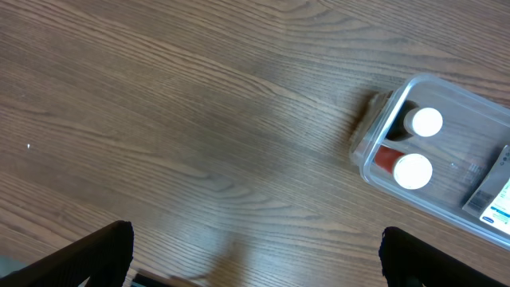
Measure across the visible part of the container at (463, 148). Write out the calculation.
Physical size ~ 16.9 cm
Edge pixels: (423, 210), (476, 95)
Size in pixels = sqrt((476 - 423)**2 + (210 - 95)**2) = 127 px
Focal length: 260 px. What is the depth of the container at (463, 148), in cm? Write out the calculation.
Depth = focal length * physical size / size in pixels = 260 * 16.9 / 127 = 34.6 cm
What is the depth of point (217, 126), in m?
0.388
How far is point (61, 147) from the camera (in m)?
0.405
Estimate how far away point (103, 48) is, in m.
0.381
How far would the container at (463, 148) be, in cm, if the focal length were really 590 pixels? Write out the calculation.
Depth = focal length * physical size / size in pixels = 590 * 16.9 / 127 = 78.5 cm
